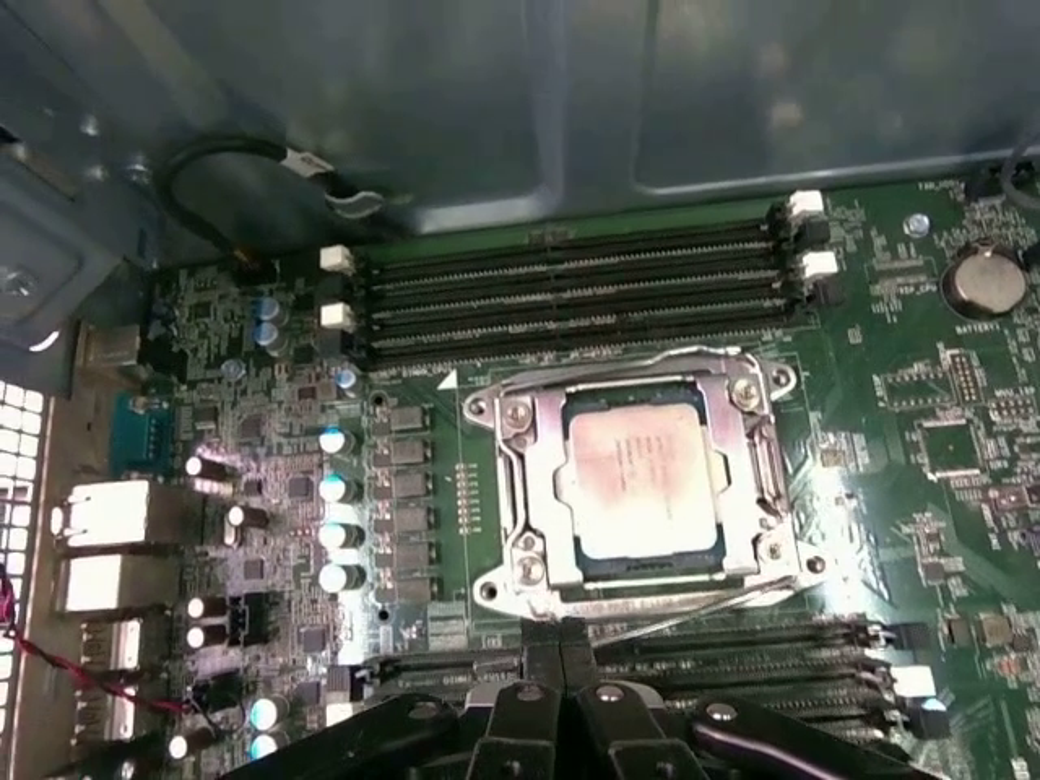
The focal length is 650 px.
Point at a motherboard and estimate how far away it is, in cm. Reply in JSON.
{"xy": [749, 418], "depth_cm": 19.2}
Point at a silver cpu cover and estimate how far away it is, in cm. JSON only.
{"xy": [634, 480], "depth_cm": 18.7}
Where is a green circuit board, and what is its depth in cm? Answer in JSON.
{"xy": [907, 429], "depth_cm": 19.1}
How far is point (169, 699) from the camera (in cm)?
18.9
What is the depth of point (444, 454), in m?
0.201
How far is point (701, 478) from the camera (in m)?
0.185
